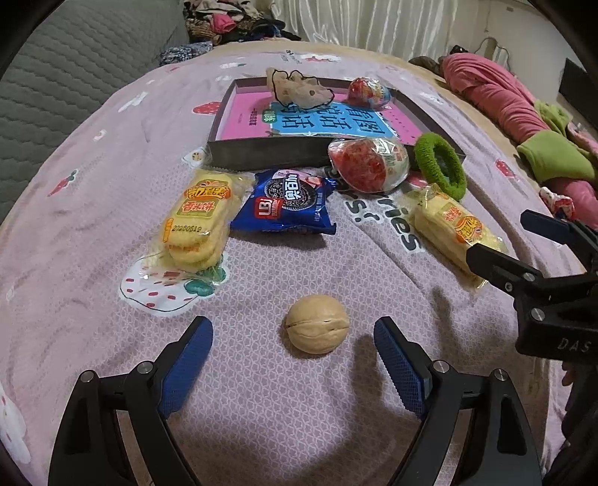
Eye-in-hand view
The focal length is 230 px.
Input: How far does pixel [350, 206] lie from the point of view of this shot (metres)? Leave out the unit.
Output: 0.191
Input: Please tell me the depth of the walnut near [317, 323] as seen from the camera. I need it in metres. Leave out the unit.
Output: 0.113
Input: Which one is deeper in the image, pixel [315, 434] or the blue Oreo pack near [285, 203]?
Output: blue Oreo pack near [285, 203]
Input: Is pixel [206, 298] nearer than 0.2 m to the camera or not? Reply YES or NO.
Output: YES
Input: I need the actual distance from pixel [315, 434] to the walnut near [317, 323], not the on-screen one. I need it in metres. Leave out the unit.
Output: 0.060
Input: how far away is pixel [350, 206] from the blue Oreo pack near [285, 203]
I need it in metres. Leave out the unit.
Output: 0.063
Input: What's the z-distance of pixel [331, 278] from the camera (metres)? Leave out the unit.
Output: 0.147
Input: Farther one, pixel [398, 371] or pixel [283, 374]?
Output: pixel [283, 374]
